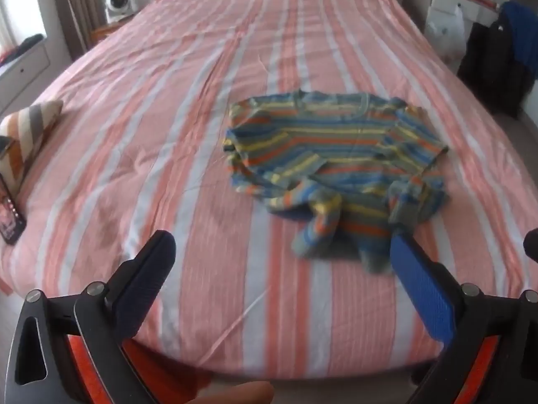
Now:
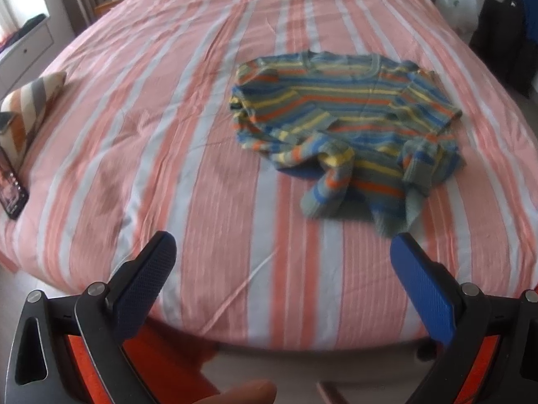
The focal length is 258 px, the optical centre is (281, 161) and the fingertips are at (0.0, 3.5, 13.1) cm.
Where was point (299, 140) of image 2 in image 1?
[290, 184]
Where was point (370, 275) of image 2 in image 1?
[359, 309]
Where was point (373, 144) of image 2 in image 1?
[361, 185]
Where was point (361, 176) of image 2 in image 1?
[348, 219]
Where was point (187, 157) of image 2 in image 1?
[183, 197]
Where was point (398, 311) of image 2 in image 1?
[386, 340]
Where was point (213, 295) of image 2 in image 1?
[210, 329]
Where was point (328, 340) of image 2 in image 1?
[320, 369]
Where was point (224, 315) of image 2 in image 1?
[221, 347]
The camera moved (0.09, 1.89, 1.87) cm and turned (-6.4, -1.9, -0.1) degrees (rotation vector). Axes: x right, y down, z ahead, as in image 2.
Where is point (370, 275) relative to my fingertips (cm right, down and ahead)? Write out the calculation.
Match in image 1: (359, 309)
Lens distortion: too large to triangulate
Depth by eye ≈ 25.7 cm
Right of the camera ≈ 10.0 cm
Down from the camera ≈ 12.8 cm
From the fingertips = (right, down, depth) − fingertips = (10.0, 12.8, 25.7) − (0.0, 3.5, 13.1) = (10.0, 9.3, 12.6) cm
Between the fingers? no
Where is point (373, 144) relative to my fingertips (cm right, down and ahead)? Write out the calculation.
Match in image 1: (361, 185)
Lens distortion: too large to triangulate
Depth by eye ≈ 34.9 cm
Right of the camera ≈ 13.0 cm
Down from the camera ≈ -2.3 cm
From the fingertips = (right, down, depth) − fingertips = (13.0, -2.3, 34.9) − (0.0, 3.5, 13.1) = (13.0, -5.8, 21.8) cm
Between the fingers? no
